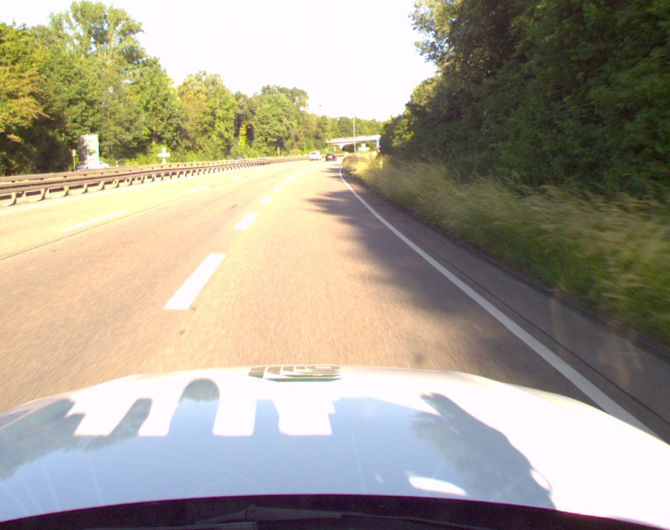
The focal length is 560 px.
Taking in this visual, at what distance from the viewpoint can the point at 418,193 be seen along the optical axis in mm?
12181

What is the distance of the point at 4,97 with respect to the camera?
3949 cm

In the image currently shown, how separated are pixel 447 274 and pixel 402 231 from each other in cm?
418

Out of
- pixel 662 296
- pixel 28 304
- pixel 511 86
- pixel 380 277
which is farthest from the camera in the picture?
pixel 511 86

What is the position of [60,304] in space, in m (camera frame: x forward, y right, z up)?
(5.92, -2.91, -0.40)

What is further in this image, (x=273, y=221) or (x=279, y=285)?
(x=273, y=221)

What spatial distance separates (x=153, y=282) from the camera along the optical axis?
22.6 feet

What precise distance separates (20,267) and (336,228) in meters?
6.11

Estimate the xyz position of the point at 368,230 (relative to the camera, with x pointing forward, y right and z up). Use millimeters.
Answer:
(11508, 651, 715)

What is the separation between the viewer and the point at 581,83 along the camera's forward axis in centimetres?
1305

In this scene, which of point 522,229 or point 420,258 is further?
point 420,258

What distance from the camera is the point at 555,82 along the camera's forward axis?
13.7 metres

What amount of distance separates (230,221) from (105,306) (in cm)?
723

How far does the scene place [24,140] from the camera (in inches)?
1773

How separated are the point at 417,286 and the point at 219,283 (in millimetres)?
2347

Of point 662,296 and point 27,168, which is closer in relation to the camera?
point 662,296

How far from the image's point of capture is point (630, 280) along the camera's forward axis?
4619mm

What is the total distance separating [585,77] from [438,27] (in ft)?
45.4

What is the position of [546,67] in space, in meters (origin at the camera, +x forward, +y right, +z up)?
(15.30, 5.77, 5.37)

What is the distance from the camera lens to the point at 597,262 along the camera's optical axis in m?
4.70

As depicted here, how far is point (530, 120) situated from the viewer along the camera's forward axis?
15076 mm

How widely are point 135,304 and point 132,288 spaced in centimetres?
71

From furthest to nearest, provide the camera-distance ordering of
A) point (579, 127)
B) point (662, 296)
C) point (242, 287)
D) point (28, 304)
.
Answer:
1. point (579, 127)
2. point (242, 287)
3. point (28, 304)
4. point (662, 296)
